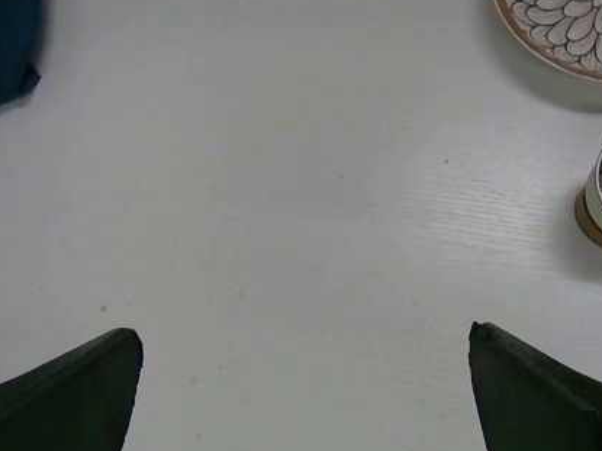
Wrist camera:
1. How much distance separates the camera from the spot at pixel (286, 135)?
about 506 mm
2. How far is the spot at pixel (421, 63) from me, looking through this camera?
about 492 mm
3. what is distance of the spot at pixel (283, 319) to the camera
about 471 mm
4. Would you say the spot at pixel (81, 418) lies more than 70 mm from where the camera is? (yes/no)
yes
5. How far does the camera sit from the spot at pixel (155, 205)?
about 521 mm
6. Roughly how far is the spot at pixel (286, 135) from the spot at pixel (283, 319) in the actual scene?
about 160 mm
